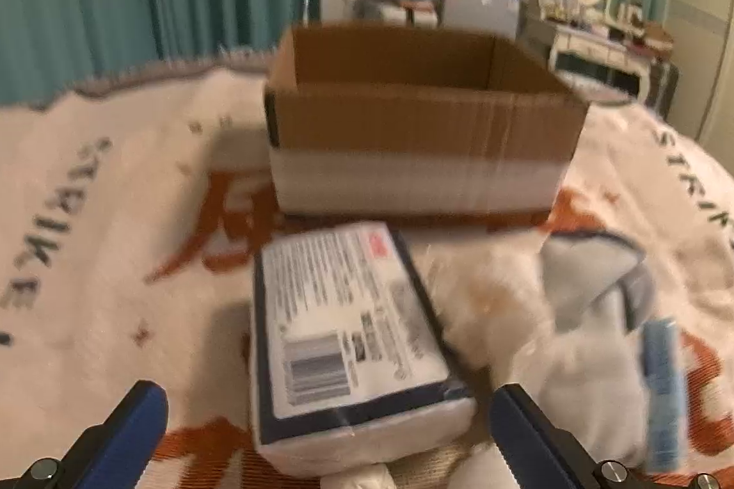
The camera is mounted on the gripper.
Query: Edge to edge, how wide is the barcode at pixel (317, 371) in meters? Roughly is fine. Number only.
Result: 0.02
Query: Which is more close to camera, the barcode at pixel (317, 371) or the cardboard box?
Result: barcode
